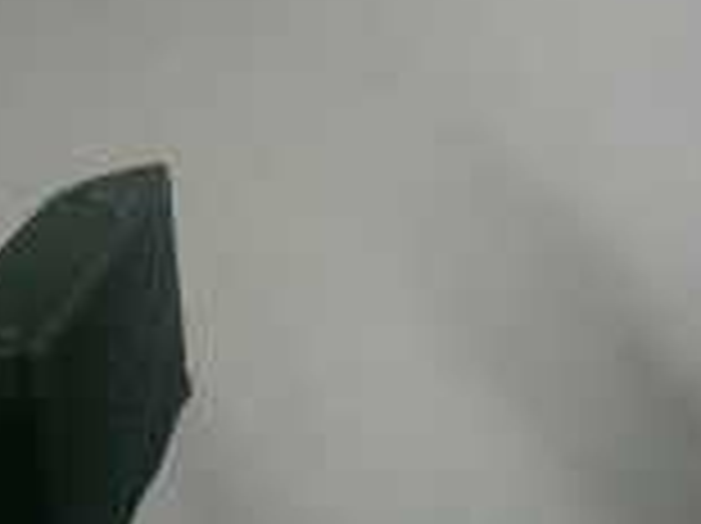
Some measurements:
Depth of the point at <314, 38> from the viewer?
0.186m
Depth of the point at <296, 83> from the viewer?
0.183m
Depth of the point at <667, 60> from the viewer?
0.161m
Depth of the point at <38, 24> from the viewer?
0.211m
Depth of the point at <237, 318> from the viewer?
0.167m
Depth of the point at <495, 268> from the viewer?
0.156m
